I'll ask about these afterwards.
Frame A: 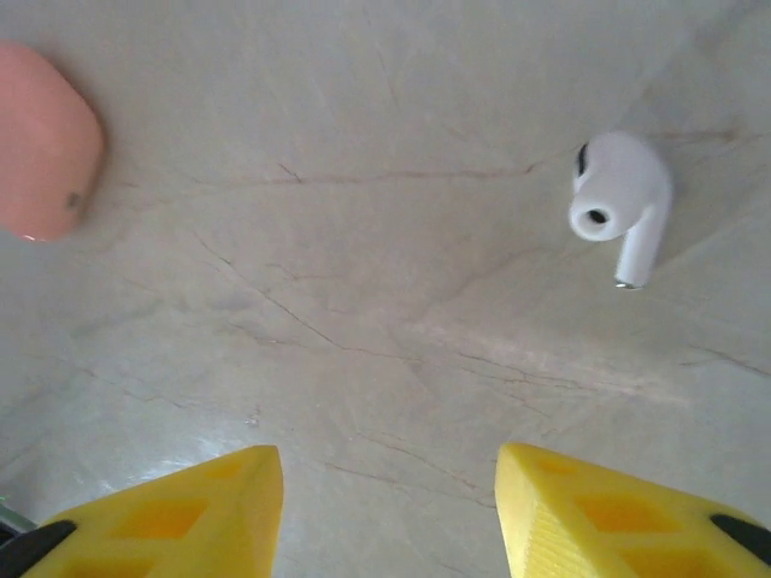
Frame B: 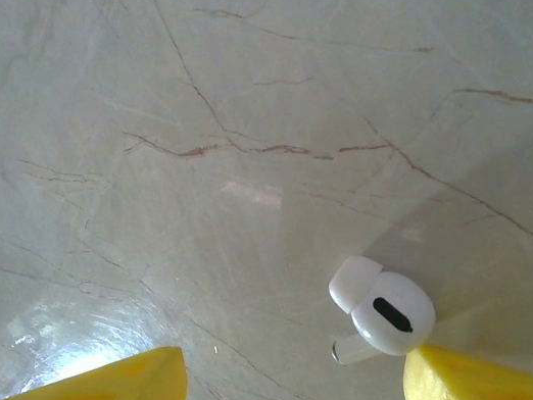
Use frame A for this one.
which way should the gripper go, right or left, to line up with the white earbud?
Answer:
right
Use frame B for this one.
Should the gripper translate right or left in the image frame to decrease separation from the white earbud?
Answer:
right
